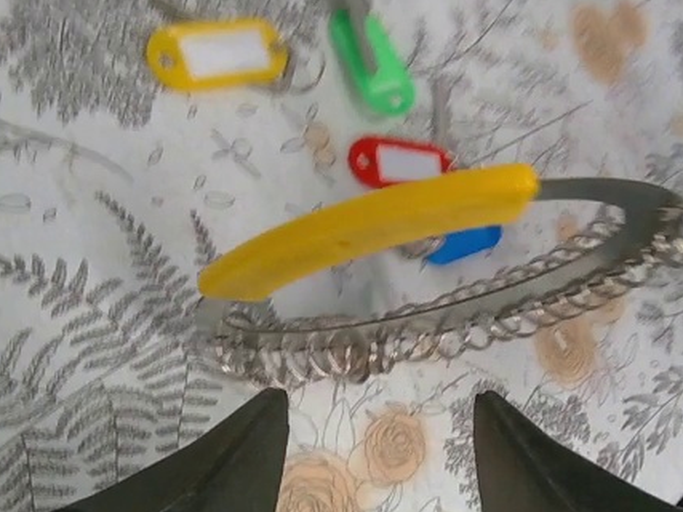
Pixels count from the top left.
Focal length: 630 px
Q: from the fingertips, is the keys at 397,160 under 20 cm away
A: Yes.
